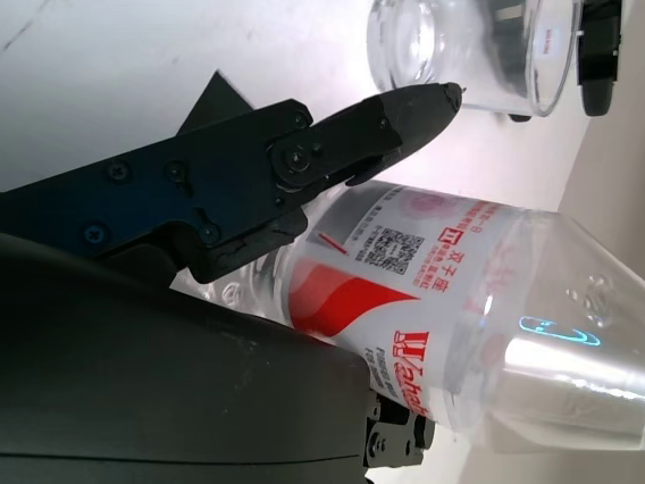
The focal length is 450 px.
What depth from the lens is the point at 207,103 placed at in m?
0.170

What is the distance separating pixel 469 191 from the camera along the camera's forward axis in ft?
1.297

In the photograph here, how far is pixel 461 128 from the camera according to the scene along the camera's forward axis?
0.353 m

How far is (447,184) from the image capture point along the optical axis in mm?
356

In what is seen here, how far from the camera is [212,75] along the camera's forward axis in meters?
0.170

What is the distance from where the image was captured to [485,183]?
42.1cm

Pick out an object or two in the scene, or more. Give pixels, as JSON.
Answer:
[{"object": "bottle", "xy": [455, 313]}]
